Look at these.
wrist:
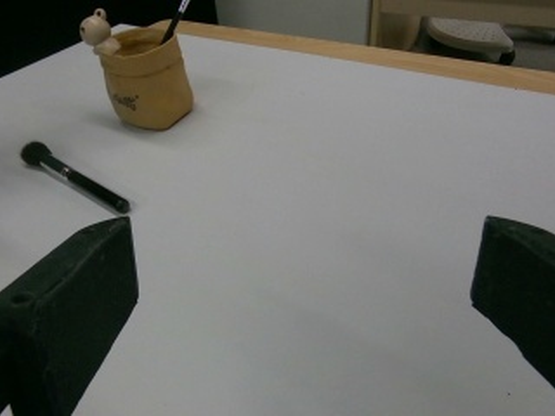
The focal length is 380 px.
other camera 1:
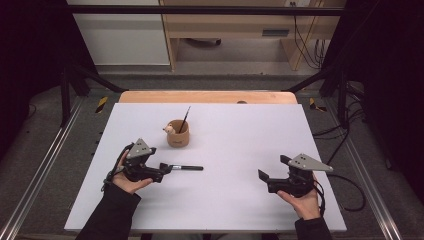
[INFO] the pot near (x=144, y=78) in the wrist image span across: 0.076 metres.
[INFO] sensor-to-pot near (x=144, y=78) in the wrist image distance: 0.339 metres.
